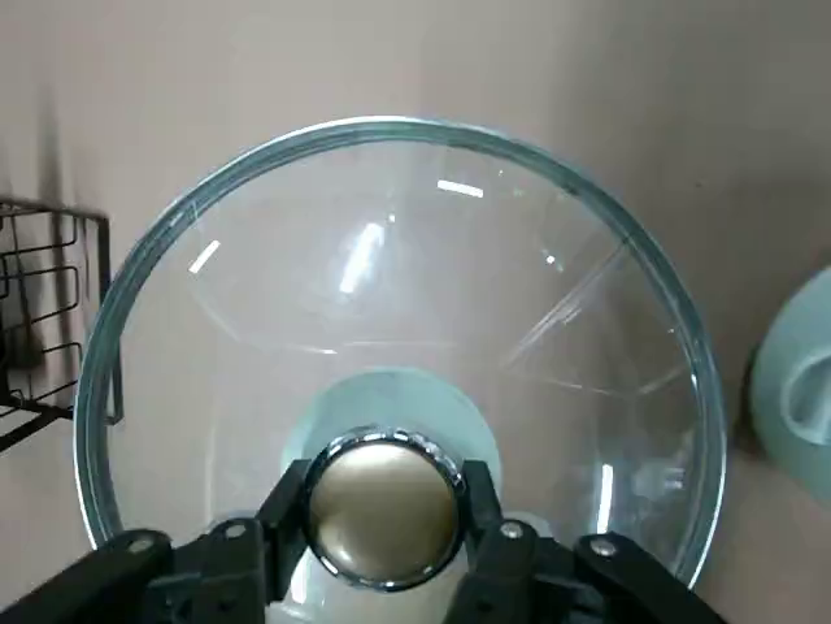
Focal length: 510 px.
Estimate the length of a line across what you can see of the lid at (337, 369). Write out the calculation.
Actual span: about 23.8 cm
Endpoints: (83, 369), (714, 369)
Apparent span = 714 - 83 = 631 px
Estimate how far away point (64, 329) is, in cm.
52.5
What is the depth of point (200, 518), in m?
0.375
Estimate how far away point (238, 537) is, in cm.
10.3
